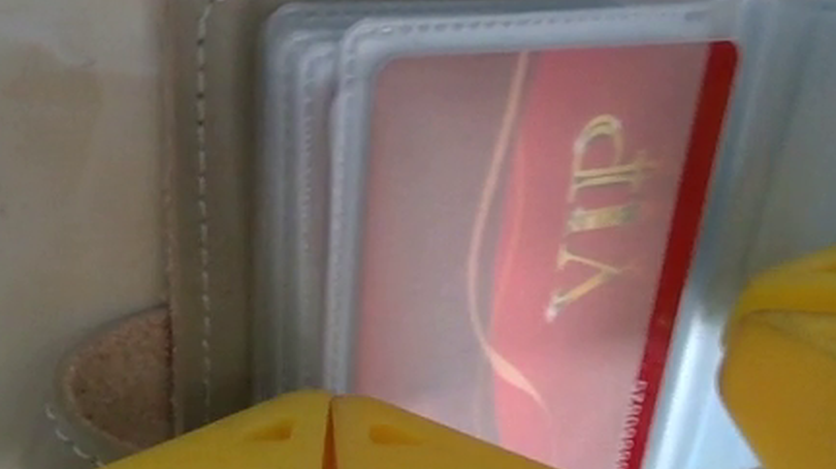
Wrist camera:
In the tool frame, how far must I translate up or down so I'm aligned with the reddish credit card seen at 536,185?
Up by 2.6 centimetres.
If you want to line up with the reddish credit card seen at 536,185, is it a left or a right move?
Right.
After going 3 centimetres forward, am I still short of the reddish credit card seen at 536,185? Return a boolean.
False
